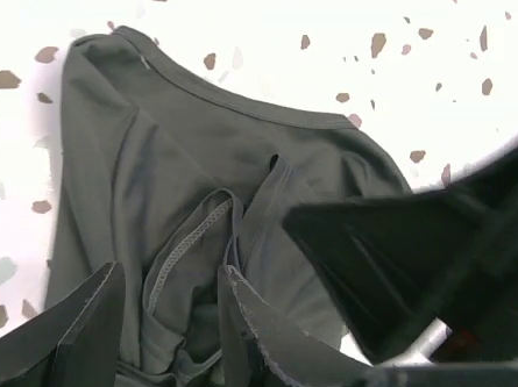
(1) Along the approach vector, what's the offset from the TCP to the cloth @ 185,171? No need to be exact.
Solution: 5 inches
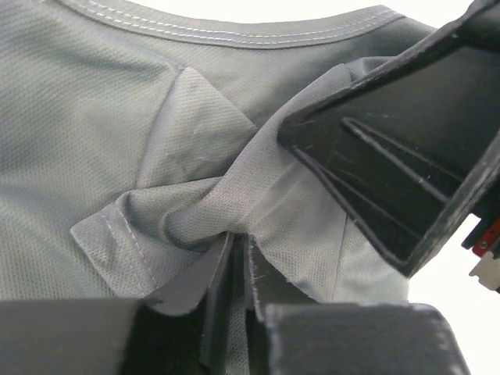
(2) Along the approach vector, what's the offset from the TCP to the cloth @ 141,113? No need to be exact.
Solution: 1 inch
